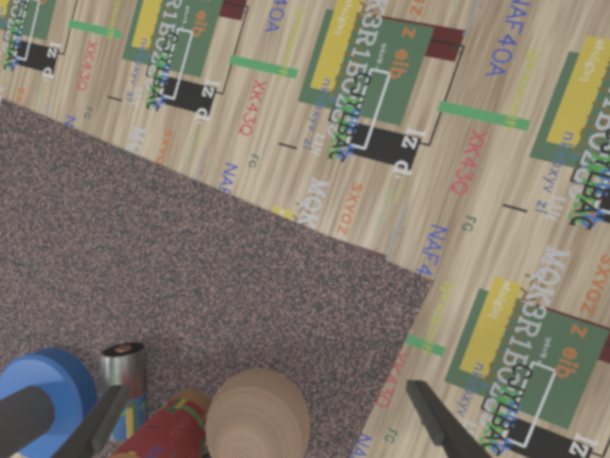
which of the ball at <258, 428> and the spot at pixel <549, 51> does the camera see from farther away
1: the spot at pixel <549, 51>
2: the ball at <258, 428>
1: the spot at pixel <549, 51>
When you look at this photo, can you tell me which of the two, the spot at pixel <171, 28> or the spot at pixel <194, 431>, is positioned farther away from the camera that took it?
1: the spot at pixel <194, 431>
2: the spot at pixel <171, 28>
2: the spot at pixel <171, 28>
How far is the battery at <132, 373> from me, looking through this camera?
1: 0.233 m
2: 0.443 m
1: 0.233 m
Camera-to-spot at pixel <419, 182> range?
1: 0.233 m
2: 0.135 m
1: 0.233 m
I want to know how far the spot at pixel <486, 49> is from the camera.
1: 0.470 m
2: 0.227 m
2: 0.227 m
